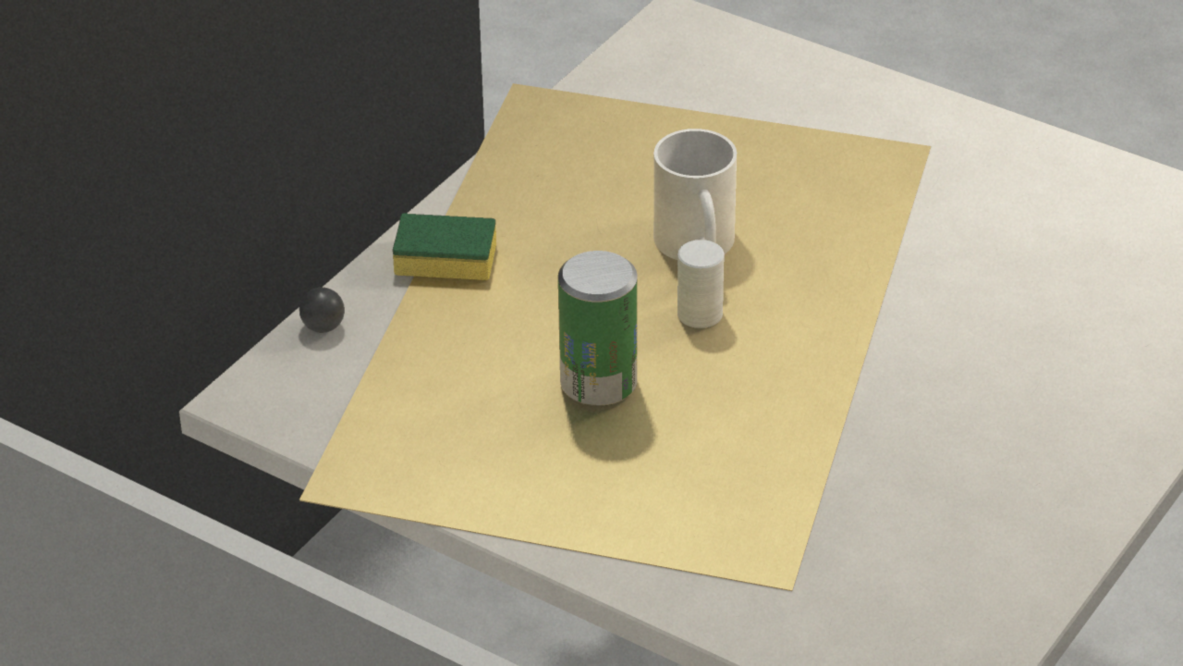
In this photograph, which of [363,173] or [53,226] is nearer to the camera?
[53,226]

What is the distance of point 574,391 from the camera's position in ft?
8.090

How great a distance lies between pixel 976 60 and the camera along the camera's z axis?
155.56 inches

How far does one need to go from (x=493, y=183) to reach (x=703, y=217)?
232mm

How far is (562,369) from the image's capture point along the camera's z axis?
2468 mm

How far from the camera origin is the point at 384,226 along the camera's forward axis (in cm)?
314.1

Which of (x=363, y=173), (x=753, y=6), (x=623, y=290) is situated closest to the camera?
(x=623, y=290)

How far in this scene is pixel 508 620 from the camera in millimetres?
3145

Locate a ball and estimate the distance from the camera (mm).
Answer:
[322, 310], 2526 mm

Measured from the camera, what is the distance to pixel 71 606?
2.172 m

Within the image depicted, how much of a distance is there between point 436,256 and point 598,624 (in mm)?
434

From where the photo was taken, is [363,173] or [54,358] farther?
[363,173]

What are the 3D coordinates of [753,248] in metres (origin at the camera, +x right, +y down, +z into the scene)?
(0.147, -0.076, 2.636)

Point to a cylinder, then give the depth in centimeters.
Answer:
(700, 283), 251.6 centimeters

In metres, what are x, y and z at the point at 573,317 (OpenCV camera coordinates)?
(-0.015, -0.013, 2.414)

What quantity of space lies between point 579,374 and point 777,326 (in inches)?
8.06

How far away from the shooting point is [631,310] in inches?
95.27

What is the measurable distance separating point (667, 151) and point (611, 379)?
0.267 m

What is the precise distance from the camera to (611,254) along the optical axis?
2434 mm
